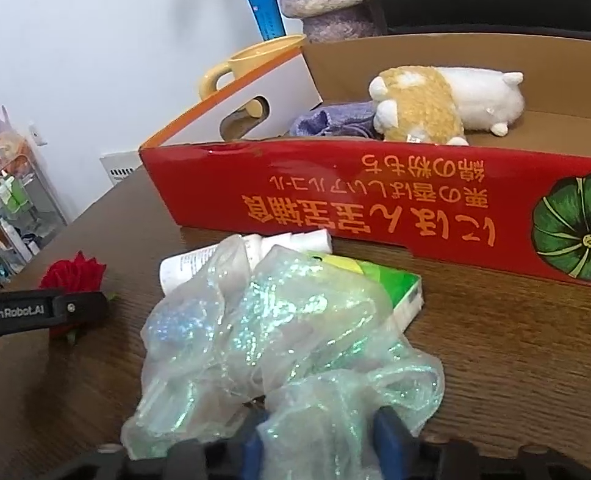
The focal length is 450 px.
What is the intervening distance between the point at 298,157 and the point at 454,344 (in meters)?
0.121

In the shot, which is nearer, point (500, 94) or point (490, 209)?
point (490, 209)

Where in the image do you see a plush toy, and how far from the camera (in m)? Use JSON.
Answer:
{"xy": [421, 111], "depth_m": 0.280}

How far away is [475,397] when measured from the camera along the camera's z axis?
16.0 cm

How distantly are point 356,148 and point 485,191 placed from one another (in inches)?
2.46

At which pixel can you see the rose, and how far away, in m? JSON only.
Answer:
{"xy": [74, 271], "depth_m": 0.285}

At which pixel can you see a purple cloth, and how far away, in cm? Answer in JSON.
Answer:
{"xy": [323, 123], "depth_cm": 31.5}

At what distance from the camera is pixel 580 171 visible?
153 millimetres

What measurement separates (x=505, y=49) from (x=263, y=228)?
258 millimetres

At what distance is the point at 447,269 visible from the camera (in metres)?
0.224

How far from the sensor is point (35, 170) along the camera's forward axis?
61.27 inches

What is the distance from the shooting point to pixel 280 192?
0.856 ft

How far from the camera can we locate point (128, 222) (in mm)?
396

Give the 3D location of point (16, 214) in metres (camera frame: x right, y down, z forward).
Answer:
(-1.042, -0.132, 1.467)

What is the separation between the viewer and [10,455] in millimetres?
205

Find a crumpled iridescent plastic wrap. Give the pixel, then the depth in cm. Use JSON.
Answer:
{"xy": [286, 324], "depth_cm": 15.1}

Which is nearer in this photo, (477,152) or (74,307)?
(477,152)

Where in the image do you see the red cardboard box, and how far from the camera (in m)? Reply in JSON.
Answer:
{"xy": [415, 214], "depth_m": 0.218}

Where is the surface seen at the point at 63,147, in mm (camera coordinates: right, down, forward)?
(-779, -335, 1374)

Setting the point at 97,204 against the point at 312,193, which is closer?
the point at 312,193

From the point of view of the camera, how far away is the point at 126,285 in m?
0.306

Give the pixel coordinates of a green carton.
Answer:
(396, 288)

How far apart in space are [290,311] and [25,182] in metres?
1.752
